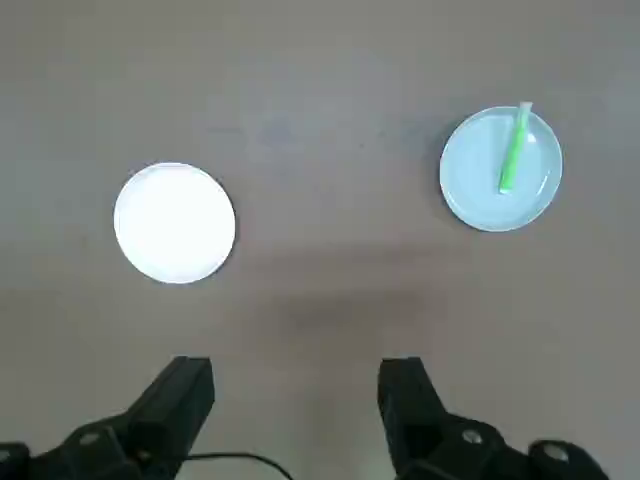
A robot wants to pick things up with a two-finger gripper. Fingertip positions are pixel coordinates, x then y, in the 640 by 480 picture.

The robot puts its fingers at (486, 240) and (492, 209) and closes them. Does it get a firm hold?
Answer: Yes

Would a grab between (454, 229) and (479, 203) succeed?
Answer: Yes

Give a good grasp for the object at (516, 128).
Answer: [[492, 162], [529, 142]]

